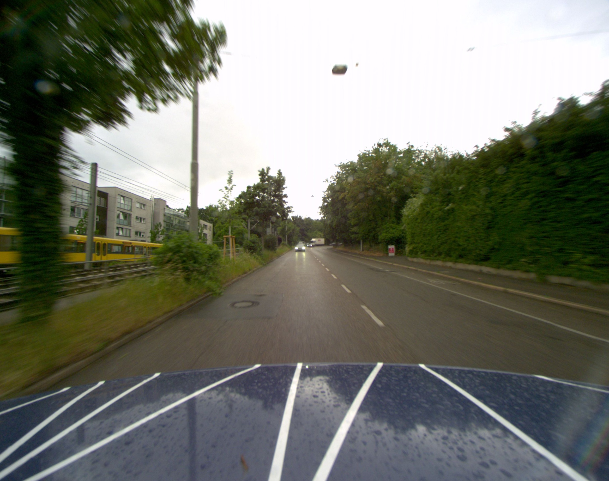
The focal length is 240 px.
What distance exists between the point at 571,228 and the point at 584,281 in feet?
5.39

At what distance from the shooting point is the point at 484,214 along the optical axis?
415 inches

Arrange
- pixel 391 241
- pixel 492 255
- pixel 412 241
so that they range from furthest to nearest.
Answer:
pixel 391 241, pixel 412 241, pixel 492 255

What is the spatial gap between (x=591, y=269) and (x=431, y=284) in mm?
4262

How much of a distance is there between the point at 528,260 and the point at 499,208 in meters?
2.41

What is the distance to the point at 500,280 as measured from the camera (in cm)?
972

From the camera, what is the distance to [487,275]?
10.8m

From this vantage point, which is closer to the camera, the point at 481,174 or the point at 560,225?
the point at 560,225

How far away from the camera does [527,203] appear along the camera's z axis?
8.91 meters

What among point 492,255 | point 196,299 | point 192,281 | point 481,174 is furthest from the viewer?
point 481,174

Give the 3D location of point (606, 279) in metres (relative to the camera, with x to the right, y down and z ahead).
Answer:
(8.22, 1.07, 6.63)

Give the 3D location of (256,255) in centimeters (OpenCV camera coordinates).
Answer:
(-373, 114, 1794)

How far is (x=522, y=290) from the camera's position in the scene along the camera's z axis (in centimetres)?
793

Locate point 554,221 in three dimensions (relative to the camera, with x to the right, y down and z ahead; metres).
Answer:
(8.23, -0.62, 8.03)

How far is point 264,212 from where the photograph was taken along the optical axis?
833 inches

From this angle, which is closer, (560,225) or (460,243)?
(560,225)

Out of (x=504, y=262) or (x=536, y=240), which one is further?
(x=504, y=262)

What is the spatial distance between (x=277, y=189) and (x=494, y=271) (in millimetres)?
17977

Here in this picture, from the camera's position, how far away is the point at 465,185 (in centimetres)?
1265

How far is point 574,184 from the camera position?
7451 mm

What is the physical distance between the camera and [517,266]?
9295 millimetres

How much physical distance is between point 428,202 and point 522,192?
680cm

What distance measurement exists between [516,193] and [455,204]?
4291mm
